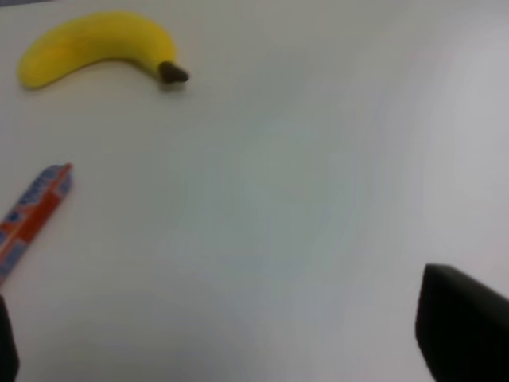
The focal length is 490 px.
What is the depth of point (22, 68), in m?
0.528
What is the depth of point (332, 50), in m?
0.522
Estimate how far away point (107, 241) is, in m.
0.426
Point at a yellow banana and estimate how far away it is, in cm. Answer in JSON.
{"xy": [96, 44], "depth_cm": 53.7}
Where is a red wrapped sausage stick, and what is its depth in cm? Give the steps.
Location: (32, 210)
Opposite edges: (12, 208), (40, 228)
Size in pixels = √((40 − 12)² + (228 − 208)²) = 34 px
True size ≈ 2.8 cm
Depth = focal length × true size ÷ size in pixels = 490 × 2.8 ÷ 34 = 40.4 cm
